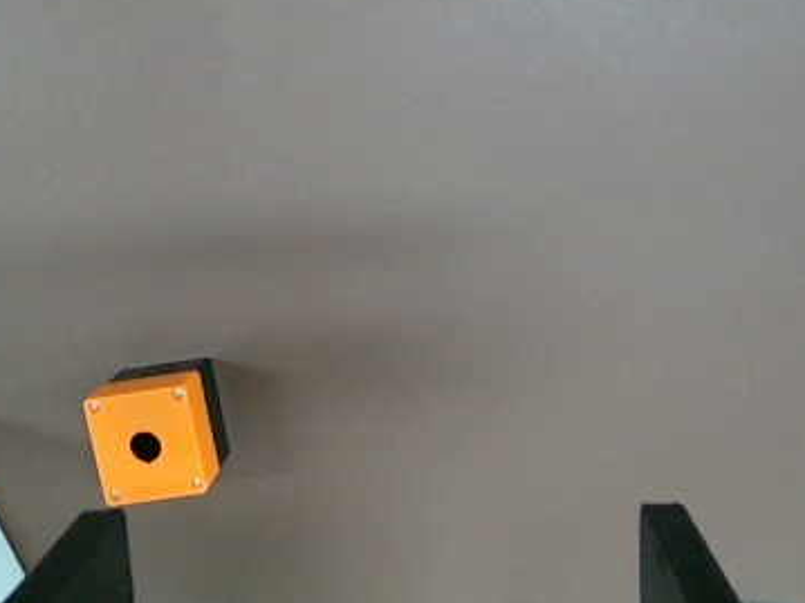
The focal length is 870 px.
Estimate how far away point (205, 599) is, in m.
0.666
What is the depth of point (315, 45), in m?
0.605
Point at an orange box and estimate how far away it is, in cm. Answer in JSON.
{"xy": [155, 418], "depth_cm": 58.0}
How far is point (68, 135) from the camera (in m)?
0.618
